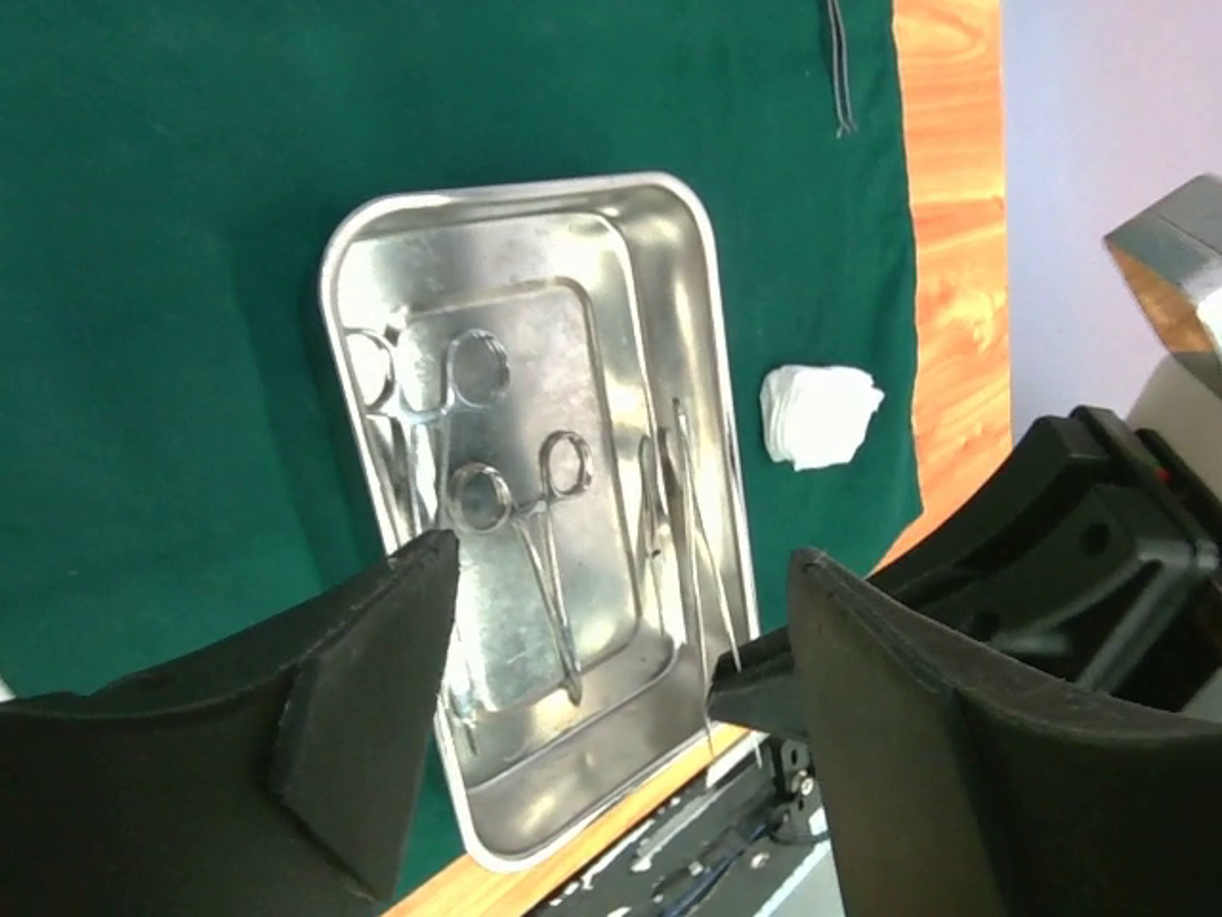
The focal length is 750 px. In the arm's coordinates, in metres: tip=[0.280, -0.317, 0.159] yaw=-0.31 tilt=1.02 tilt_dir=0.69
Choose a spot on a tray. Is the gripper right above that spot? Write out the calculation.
Tray: pixel (548, 310)
Where the gripper would land: (353, 490)
Offset right in the image ≈ 0.081 m
Offset up in the image ≈ 0.070 m
Image right, in the arm's axes = (cos(yaw), sin(yaw)) = (cos(-0.31), sin(-0.31)) = (0.952, -0.305)
Image up, in the arm's axes = (-sin(yaw), cos(yaw)) = (0.305, 0.952)
Move = offset right × image right + offset up × image up = 0.081 × (0.952, -0.305) + 0.070 × (0.305, 0.952) = (0.098, 0.042) m
Goal = tip + move = (0.280, -0.317) + (0.098, 0.042) = (0.378, -0.275) m
Distance to move = √(0.098² + 0.042²) = 0.107 m
Lined up (within 0.02 m)? 0.107 ≥ 0.02, so no
